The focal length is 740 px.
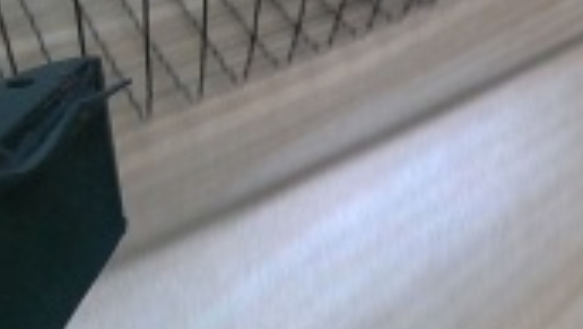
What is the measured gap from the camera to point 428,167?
199 millimetres

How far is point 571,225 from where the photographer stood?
194 millimetres

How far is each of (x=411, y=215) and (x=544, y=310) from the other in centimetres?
4.1

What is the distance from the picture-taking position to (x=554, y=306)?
181 mm

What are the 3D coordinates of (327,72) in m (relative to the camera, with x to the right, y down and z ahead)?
(0.011, -0.027, 0.212)

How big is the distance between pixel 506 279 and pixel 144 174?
0.095 m

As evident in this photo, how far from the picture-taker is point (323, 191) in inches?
7.57

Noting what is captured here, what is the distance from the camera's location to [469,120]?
0.684 feet

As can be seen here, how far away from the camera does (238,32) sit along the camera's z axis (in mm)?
216

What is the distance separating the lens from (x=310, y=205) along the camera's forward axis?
7.49 inches

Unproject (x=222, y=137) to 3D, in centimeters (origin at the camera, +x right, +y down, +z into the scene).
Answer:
(-1.8, -0.7, 19.8)

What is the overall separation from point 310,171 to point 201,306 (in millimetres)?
45

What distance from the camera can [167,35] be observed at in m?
0.212

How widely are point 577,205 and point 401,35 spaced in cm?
7.3

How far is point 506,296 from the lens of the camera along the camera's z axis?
0.597 feet

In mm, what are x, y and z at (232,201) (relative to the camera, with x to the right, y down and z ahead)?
(-14, 9, 189)

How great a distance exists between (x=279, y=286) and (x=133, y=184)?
44mm

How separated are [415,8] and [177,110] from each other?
0.082m
